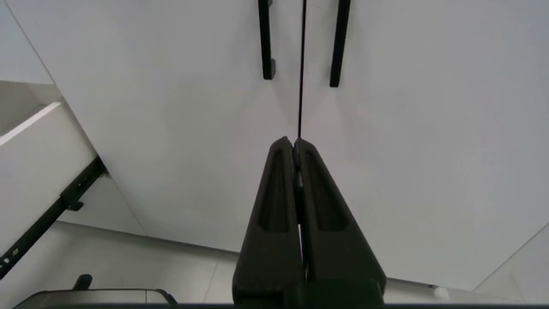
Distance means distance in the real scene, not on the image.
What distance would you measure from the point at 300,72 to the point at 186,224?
464 mm

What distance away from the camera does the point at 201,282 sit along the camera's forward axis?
723mm

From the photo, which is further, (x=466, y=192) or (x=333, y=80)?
(x=466, y=192)

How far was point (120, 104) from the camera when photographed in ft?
1.460

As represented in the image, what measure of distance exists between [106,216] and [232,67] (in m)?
0.577

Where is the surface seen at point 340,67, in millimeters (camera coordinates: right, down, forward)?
(81, -101, 313)

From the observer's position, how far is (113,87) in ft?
1.395

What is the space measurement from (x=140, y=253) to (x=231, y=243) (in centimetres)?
29.2

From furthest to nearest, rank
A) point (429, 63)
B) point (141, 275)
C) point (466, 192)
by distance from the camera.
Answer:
point (141, 275) → point (466, 192) → point (429, 63)

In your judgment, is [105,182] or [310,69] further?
[105,182]

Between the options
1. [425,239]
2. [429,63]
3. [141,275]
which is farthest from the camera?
[141,275]

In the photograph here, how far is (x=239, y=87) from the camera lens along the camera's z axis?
0.379 meters

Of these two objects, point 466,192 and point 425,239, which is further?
point 425,239

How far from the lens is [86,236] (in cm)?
81.5

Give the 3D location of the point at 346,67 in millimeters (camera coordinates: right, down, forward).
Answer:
(92, -107, 333)

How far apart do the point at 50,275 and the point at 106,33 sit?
0.726 m

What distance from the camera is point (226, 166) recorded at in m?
0.490

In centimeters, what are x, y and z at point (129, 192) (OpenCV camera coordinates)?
(-30.8, 7.9, 61.5)

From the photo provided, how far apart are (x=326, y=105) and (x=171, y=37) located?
0.216 metres

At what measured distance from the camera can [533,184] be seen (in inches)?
15.30

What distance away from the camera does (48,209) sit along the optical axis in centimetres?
48.3

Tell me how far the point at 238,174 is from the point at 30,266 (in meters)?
0.719

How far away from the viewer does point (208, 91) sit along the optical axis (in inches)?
15.49
